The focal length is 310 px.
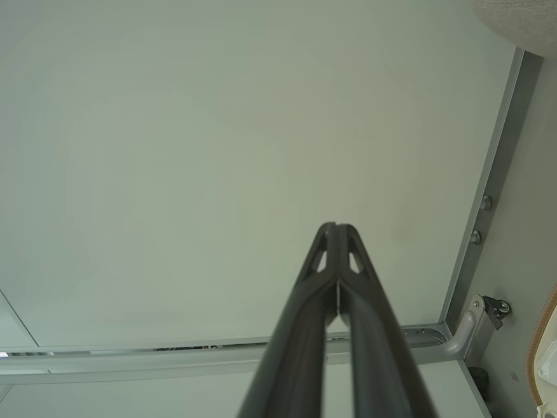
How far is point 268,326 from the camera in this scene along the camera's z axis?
0.889 meters

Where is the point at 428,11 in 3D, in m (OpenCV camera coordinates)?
(0.257, -0.344, 0.495)

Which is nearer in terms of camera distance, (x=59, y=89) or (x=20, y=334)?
(x=59, y=89)

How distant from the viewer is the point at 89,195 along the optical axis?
0.690 m

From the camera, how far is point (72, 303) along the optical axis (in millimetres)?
846

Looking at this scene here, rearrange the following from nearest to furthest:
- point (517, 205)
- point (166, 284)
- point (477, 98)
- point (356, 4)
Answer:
1. point (356, 4)
2. point (477, 98)
3. point (517, 205)
4. point (166, 284)

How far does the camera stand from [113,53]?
0.560 metres

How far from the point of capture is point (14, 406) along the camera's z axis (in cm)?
77.6

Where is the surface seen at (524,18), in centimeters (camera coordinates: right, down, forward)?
(18.9, -14.9, 20.7)

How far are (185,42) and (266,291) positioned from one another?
22.81 inches

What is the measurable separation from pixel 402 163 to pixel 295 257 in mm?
338

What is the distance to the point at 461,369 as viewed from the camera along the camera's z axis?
2.355 ft

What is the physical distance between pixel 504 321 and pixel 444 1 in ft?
2.312

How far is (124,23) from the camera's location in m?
0.538

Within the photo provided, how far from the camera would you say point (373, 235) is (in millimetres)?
728

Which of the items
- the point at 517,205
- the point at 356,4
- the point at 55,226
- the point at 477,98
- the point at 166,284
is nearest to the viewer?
the point at 356,4

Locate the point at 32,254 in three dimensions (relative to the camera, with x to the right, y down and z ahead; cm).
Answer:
(-54.6, 10.1, 76.4)

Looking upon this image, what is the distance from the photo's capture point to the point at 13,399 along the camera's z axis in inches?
31.12

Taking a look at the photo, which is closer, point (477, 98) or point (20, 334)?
point (477, 98)

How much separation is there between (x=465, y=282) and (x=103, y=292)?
3.175 feet

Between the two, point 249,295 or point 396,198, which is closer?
point 396,198

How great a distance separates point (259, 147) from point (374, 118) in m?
0.236

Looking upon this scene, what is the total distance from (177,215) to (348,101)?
0.433 meters
